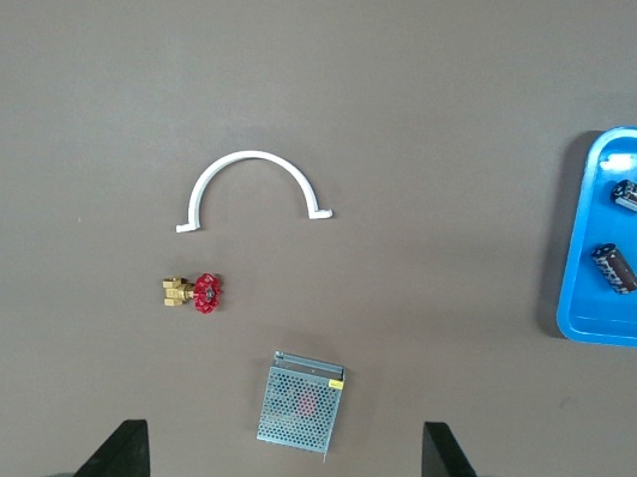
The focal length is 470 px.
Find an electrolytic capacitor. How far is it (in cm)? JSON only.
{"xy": [618, 273], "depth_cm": 56.9}
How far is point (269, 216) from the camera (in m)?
0.61
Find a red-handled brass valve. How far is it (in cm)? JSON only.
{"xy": [205, 291], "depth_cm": 59.9}
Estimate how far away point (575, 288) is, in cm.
60.1
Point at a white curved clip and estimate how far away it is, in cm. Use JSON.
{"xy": [314, 213], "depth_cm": 58.0}
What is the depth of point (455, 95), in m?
0.56
